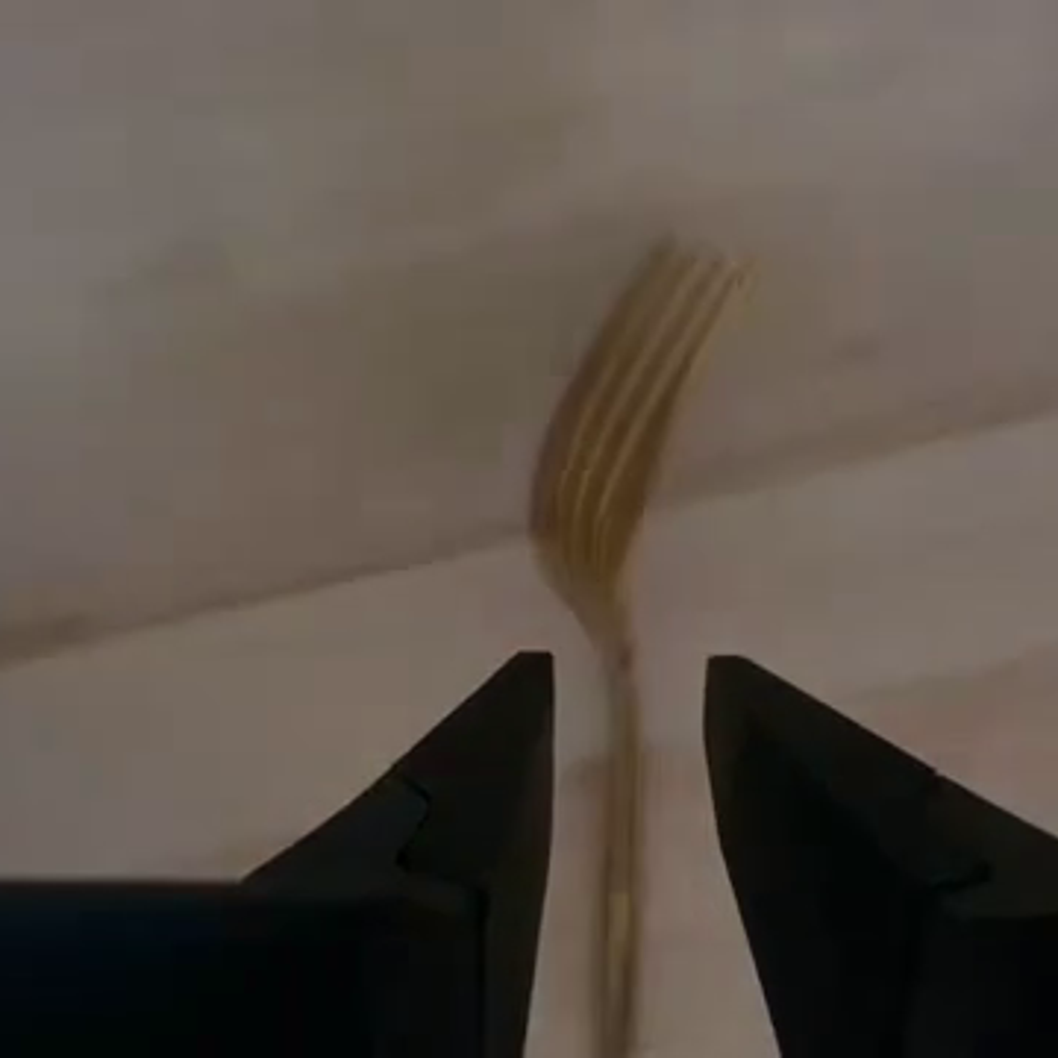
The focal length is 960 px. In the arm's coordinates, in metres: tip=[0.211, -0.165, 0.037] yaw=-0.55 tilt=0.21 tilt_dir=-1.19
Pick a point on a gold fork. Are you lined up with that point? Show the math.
Gold fork: at (603, 442)
Where the gripper would land: (565, 512)
Gap right in the image: about 0.006 m
Gap up in the image: about 0.012 m
Image right, in the arm's axes = (cos(yaw), sin(yaw)) = (cos(-0.55), sin(-0.55)) = (0.853, -0.523)
Image up, in the arm's axes = (-sin(yaw), cos(yaw)) = (0.523, 0.853)
Move = gap right * image right + gap up * image up = 0.006 * (0.853, -0.523) + 0.012 * (0.523, 0.853) = (0.011, 0.007) m
New position = tip + move = (0.211, -0.165) + (0.011, 0.007) = (0.222, -0.158) m
Length of the move = sqrt(0.011^2 + 0.007^2) = 0.013 m
Lined up (within 0.02 m)? 0.013 < 0.02, so yes
